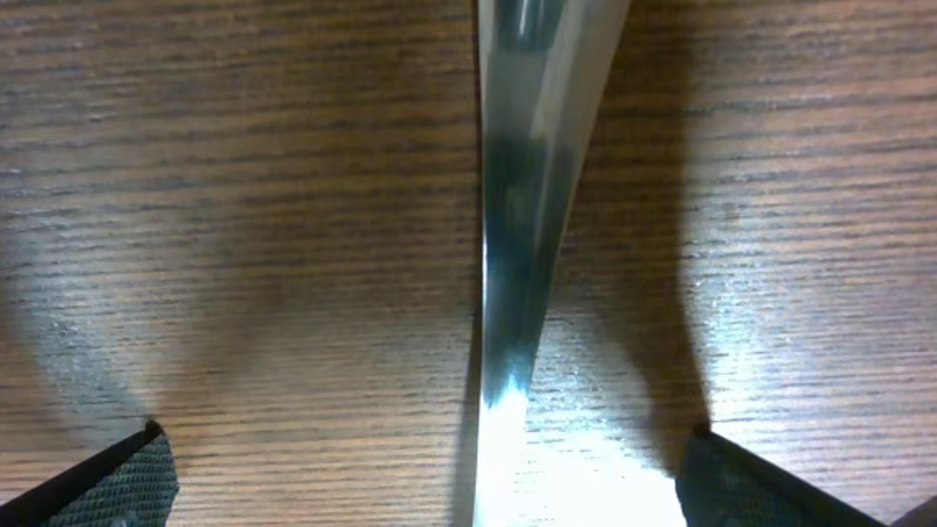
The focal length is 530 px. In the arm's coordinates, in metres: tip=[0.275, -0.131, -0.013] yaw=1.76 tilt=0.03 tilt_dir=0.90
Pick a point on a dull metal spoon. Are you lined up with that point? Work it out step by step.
Dull metal spoon: at (551, 10)
Where the gripper would land: (417, 453)
Error right in the picture: about 0.016 m
Error up in the picture: about 0.072 m
Picture right, in the arm's axes = (cos(yaw), sin(yaw)) = (cos(1.76), sin(1.76)) = (-0.188, 0.982)
Picture up, in the arm's axes = (-sin(yaw), cos(yaw)) = (-0.982, -0.188)
Move = error right * picture right + error up * picture up = 0.016 * (-0.188, 0.982) + 0.072 * (-0.982, -0.188) = (-0.074, 0.002) m
Goal = tip + move = (0.275, -0.131) + (-0.074, 0.002) = (0.201, -0.129) m
Distance to move = sqrt((-0.074)^2 + 0.002^2) = 0.074 m
Lined up (within 0.02 m)? 0.074 >= 0.02, so no
